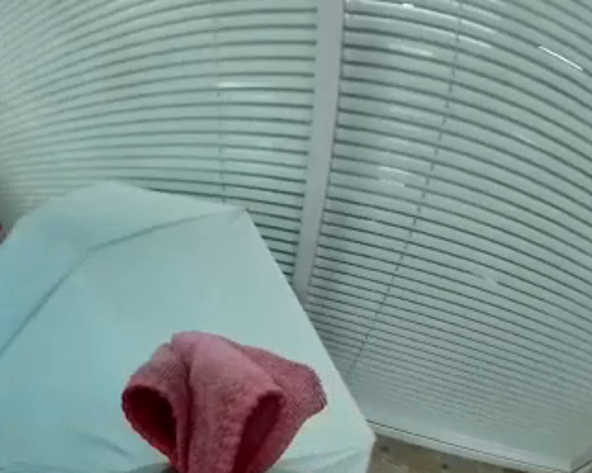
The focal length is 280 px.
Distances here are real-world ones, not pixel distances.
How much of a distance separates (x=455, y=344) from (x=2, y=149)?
4.367ft

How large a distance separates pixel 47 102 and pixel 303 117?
59.9 cm

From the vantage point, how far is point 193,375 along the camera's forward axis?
80 millimetres

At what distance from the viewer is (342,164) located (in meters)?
0.491

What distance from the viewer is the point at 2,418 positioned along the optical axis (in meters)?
0.139

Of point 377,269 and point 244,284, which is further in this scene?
point 377,269

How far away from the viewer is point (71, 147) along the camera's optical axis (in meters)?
0.555

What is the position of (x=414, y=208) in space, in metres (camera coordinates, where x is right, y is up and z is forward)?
(0.201, 0.051, 0.499)

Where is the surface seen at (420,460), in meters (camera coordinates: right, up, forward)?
(0.430, -0.637, 0.690)

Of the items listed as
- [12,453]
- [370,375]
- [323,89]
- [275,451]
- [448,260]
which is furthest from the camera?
[370,375]

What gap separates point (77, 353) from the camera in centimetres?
19.2

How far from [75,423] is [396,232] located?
54.4 cm

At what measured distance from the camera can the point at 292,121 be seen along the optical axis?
0.479 m

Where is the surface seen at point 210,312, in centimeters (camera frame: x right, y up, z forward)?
(-8.5, -7.6, 26.9)

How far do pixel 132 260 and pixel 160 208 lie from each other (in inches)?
5.28

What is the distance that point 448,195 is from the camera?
478mm

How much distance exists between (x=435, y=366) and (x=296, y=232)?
449 mm

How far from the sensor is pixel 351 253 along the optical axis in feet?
1.811

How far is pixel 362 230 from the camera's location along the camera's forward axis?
20.99 inches

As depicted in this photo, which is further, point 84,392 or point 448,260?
point 448,260

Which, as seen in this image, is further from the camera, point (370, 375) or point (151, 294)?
point (370, 375)

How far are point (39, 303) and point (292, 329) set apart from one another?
29.6cm

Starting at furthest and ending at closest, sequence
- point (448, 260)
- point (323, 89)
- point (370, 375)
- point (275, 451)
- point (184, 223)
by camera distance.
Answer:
1. point (370, 375)
2. point (448, 260)
3. point (323, 89)
4. point (184, 223)
5. point (275, 451)
